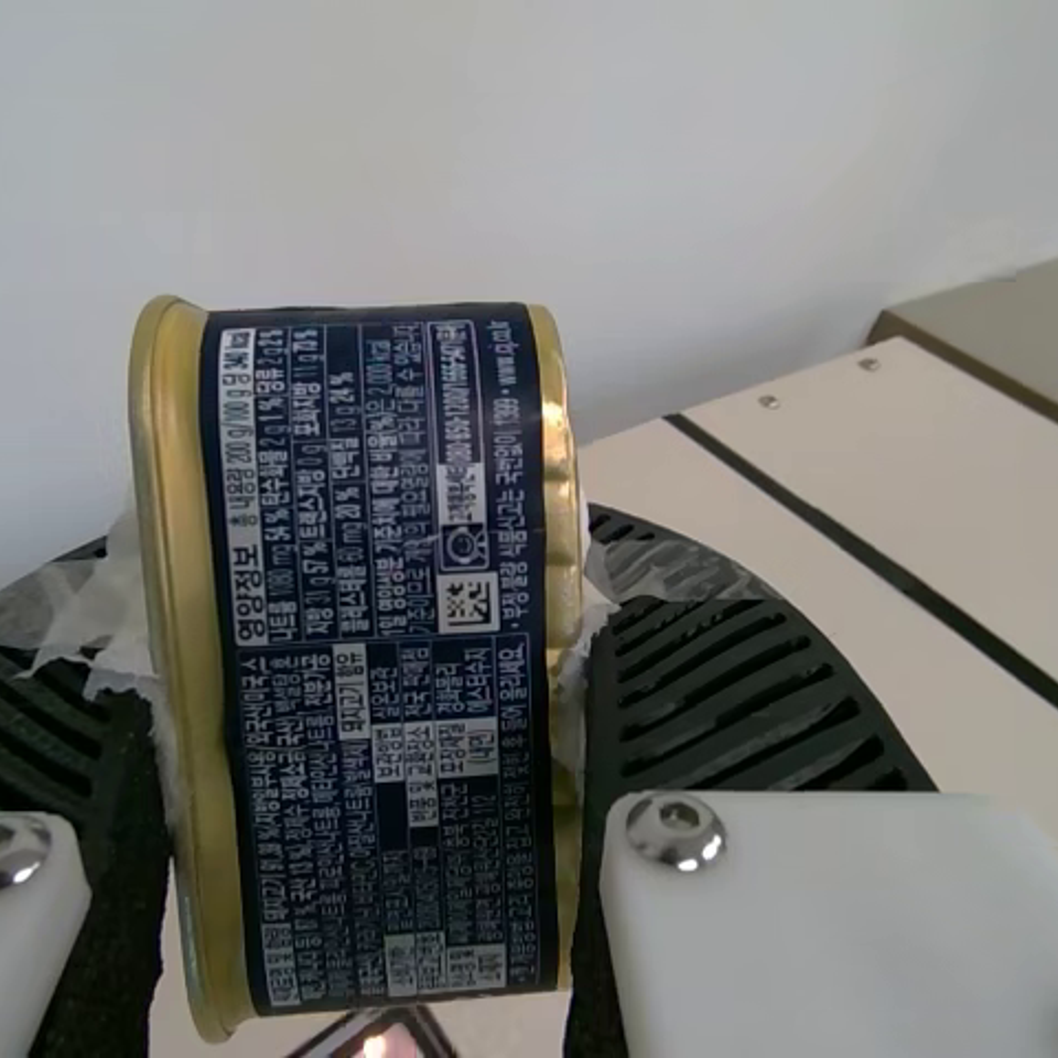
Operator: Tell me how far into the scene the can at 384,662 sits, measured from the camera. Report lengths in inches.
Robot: That's 3.8 in.
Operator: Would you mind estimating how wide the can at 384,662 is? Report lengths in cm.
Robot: 4.6 cm or so.
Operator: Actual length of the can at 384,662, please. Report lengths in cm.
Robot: My estimate is 8.2 cm.
